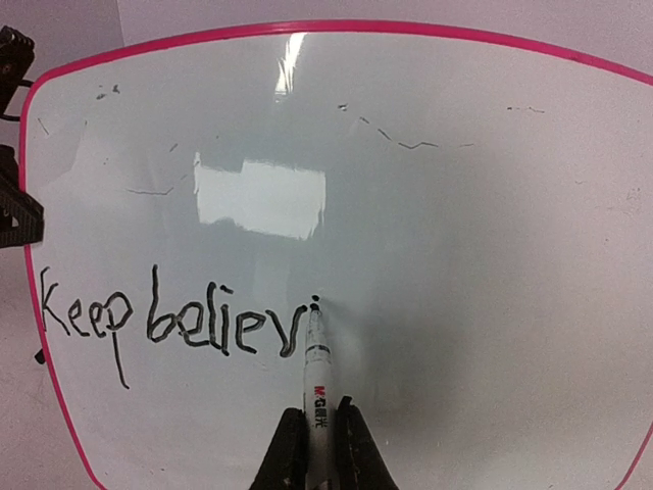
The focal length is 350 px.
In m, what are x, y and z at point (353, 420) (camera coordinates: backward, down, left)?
(-0.082, 0.044, -0.009)

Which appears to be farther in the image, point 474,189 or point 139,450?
point 139,450

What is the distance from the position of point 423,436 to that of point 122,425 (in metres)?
0.182

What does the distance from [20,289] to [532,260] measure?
2.025 ft

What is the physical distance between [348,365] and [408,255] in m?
0.059

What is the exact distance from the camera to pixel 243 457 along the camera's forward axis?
6.92 inches

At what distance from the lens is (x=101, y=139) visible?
15.9cm

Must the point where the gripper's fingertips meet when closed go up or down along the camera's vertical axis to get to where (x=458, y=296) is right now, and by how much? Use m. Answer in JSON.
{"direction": "up", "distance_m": 0.028}

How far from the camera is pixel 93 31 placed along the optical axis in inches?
22.59

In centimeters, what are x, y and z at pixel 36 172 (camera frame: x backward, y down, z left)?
(-16.1, -4.5, 16.8)

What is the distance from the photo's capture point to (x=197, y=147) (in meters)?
0.155

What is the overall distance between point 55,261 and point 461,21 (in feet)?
1.731

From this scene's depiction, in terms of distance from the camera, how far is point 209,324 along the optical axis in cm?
16.5

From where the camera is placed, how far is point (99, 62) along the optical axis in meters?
0.149

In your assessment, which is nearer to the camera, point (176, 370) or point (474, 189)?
point (474, 189)

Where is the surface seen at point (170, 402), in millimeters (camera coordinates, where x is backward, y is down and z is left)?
(-174, 88, 83)

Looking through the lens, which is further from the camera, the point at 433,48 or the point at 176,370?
the point at 176,370

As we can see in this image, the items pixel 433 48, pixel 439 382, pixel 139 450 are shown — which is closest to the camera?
pixel 433 48

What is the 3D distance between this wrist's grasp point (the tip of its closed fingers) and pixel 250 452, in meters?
0.112

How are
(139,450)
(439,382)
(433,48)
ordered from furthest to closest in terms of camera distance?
(139,450), (439,382), (433,48)

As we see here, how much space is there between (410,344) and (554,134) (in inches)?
4.90

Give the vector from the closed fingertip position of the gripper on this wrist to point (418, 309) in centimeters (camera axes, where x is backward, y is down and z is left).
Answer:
(-6.2, -2.2, -4.4)

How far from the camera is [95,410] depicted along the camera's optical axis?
18.3 centimetres

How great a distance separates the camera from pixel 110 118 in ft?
0.515

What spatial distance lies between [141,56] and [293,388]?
0.186 m

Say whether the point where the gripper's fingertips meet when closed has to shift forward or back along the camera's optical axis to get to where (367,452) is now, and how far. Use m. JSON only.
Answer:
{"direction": "back", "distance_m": 0.026}

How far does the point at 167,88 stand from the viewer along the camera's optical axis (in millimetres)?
153
